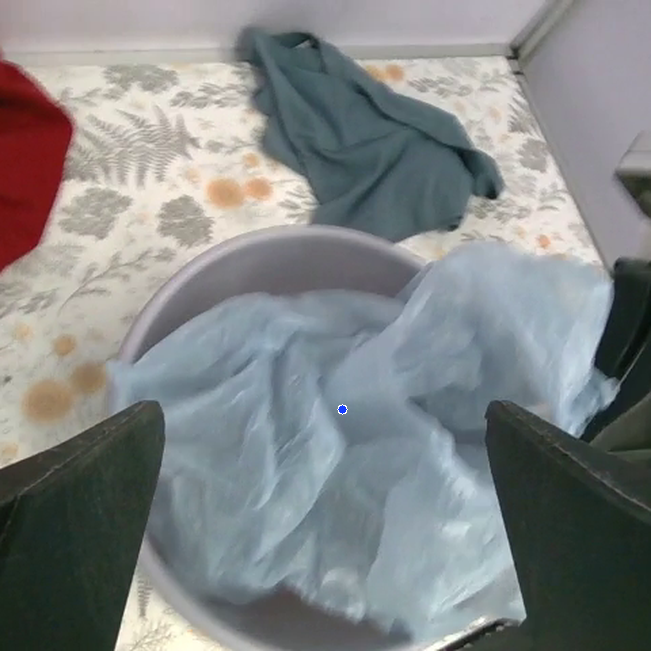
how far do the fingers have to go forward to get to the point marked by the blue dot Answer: About 6.6 cm along the axis.
